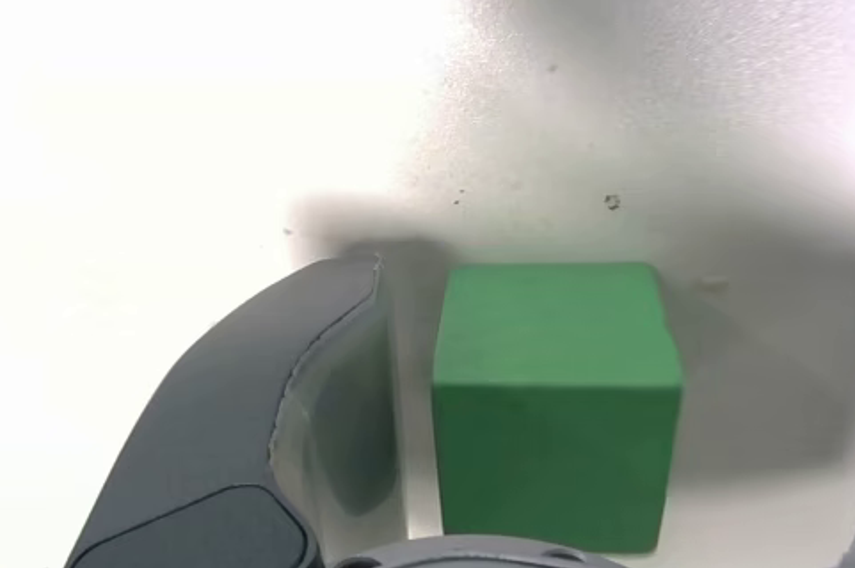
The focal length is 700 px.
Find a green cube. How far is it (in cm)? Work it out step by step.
Location: (557, 403)
Opposite edges: (433, 386), (677, 415)
Span in pixels = √((677 - 433)² + (415 - 386)²) = 246 px
Physical span ≈ 3.7 cm
Depth = focal length · physical span / span in pixels = 700 · 3.7 / 246 = 10.5 cm
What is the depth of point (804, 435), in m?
0.152
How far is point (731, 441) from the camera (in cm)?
15.6
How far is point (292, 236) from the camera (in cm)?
14.7
